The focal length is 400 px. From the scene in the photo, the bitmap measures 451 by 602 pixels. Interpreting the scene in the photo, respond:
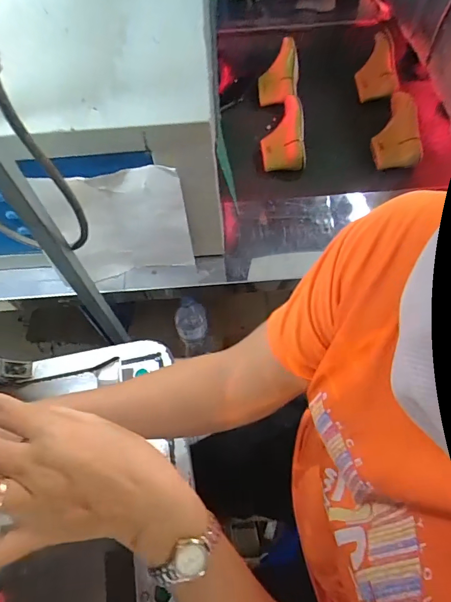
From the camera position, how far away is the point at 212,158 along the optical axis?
2.135 feet

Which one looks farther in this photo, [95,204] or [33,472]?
[95,204]

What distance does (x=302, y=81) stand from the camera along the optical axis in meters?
1.17

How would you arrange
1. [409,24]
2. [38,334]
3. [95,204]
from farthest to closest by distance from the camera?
[38,334] > [409,24] > [95,204]

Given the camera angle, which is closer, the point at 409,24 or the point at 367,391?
the point at 367,391

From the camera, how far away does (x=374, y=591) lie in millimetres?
311

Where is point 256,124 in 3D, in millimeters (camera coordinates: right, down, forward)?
(88, -500, 1125)

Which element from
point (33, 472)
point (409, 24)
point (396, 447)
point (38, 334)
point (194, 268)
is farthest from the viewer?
point (38, 334)

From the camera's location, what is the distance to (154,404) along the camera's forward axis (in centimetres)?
43.5

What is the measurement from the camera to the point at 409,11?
1051 mm

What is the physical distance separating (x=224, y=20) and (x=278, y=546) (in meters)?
1.43

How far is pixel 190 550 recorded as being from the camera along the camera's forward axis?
0.821 ft

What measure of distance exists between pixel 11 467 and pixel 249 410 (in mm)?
247

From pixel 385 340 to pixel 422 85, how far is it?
3.695 ft

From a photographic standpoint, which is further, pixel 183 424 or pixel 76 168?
pixel 76 168

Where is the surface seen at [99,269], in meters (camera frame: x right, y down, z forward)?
(-0.275, -0.069, 0.864)

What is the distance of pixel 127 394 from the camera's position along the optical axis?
1.433ft

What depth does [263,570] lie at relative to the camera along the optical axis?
59.3 centimetres

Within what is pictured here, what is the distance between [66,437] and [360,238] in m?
0.26

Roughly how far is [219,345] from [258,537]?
98.9cm

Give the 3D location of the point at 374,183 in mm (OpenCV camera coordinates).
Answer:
(378, -299, 1009)

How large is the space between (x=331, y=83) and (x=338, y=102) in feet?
0.19

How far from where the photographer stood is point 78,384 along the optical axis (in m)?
0.65
